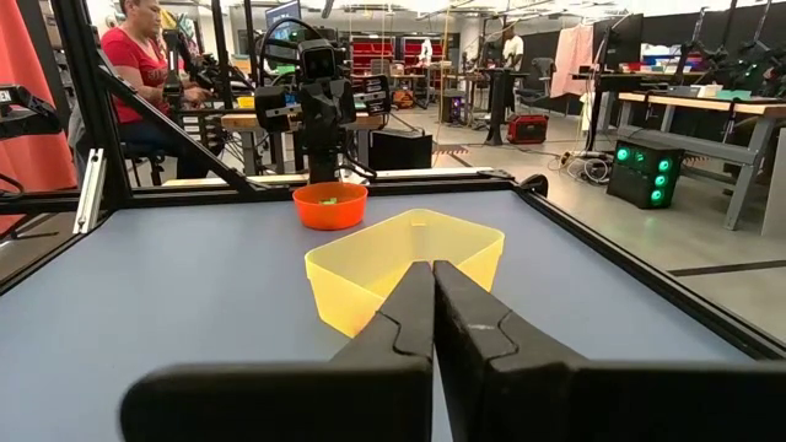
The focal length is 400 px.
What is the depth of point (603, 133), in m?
4.361
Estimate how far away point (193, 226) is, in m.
0.618
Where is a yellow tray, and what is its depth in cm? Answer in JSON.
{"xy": [356, 268], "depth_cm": 43.9}
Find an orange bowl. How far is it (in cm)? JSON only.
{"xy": [323, 194], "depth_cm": 68.8}
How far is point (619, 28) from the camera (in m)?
3.698
